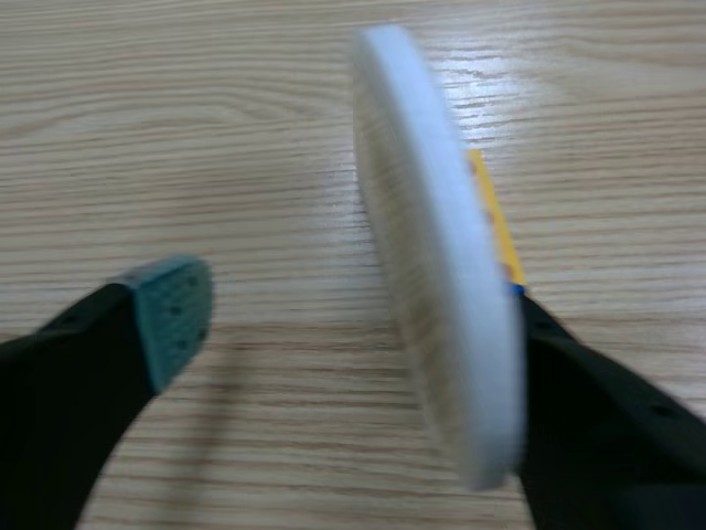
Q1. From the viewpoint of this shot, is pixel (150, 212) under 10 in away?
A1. yes

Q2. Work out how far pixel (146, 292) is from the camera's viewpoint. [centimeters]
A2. 10.0 cm from the camera.

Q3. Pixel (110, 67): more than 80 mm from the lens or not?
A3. yes

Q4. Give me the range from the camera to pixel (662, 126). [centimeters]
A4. Somewhere near 15.5 cm.

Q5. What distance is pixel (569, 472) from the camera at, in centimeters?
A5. Around 8.1 cm.

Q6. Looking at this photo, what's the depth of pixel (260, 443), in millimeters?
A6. 144 mm from the camera.

